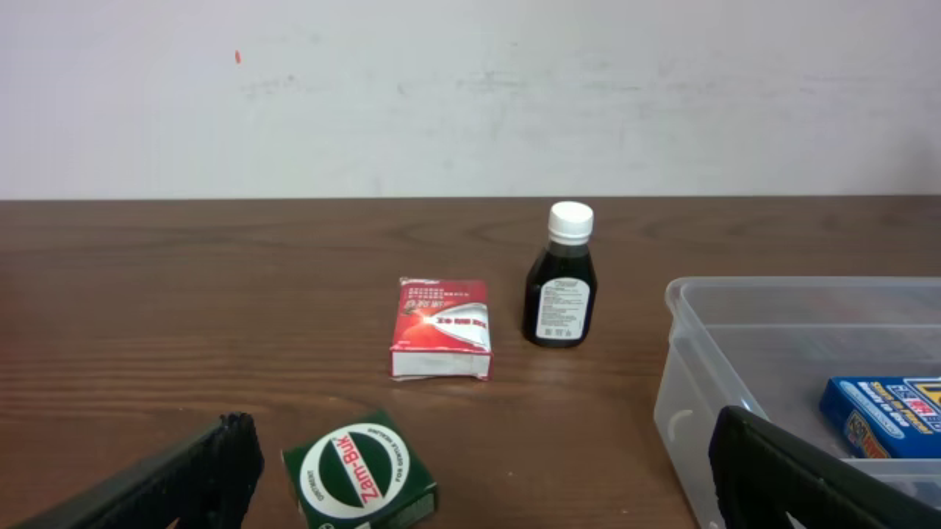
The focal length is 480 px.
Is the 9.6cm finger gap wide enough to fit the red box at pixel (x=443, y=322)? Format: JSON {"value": true}
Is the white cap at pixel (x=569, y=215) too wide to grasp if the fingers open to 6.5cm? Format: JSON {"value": false}
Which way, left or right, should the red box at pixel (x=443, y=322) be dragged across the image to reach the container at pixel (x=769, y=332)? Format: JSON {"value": "right"}
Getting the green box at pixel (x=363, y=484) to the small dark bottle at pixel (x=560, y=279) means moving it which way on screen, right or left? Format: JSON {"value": "right"}
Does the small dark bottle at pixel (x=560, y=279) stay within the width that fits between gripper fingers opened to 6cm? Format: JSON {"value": true}
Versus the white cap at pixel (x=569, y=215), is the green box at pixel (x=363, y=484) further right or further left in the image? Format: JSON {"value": "left"}
